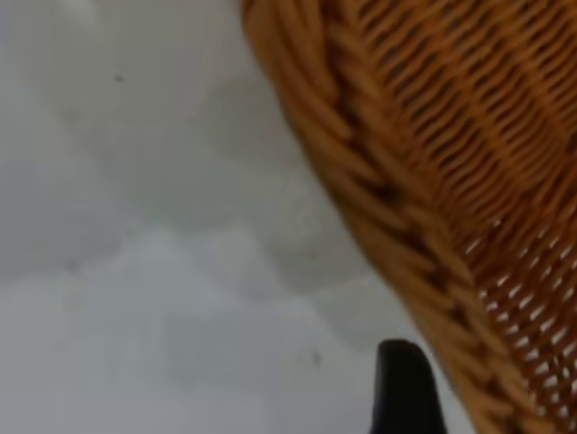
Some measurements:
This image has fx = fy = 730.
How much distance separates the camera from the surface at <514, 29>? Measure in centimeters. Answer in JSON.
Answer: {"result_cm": 24.5}
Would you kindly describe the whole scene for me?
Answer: A brown wicker basket with a thick braided rim fills the right side of the view. The rest is a pale, smooth surface with soft shadows and a few small dark specks. A dark, rounded tip, likely a gripper finger, pokes in from the bottom edge.
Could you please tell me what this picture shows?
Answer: It shows part of a brown woven basket with a braided rim on a pale, greyish-white surface, with a dark rounded tip at the bottom edge.
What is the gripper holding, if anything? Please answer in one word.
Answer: Nothing
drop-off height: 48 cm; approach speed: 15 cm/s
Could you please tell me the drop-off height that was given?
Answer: 48 cm
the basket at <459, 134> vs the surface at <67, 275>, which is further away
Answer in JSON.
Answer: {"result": "basket at <459, 134>"}
